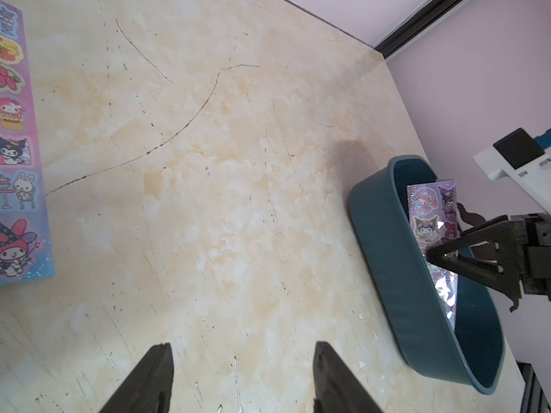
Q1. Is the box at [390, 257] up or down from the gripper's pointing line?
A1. For pointing at the box at [390, 257], the required vertical shift in the gripper frame is down.

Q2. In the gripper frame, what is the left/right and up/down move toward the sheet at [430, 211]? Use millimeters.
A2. You'd move 226 mm to the right and 64 mm down.

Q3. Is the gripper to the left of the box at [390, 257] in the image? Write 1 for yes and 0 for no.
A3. 1

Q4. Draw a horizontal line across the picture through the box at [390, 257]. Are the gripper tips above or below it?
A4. In the picture, the gripper tips are below the box at [390, 257].

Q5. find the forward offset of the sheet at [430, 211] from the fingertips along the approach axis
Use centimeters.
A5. About 22 cm, forward only.

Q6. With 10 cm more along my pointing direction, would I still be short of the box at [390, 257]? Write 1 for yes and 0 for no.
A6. 1

